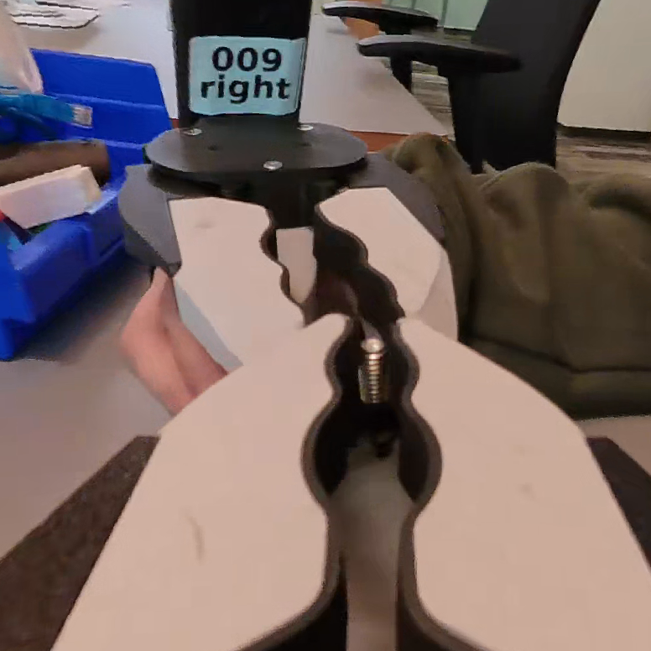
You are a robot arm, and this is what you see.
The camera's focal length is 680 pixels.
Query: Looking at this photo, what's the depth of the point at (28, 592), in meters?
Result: Around 0.073 m
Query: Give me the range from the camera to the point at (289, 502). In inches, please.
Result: Around 3.2 in
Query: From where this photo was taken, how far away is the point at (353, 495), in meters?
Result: Around 0.263 m
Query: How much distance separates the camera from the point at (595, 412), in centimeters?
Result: Around 31.8 cm
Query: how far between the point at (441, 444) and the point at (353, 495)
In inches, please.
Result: Around 7.1 in
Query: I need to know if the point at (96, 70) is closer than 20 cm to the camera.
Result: No
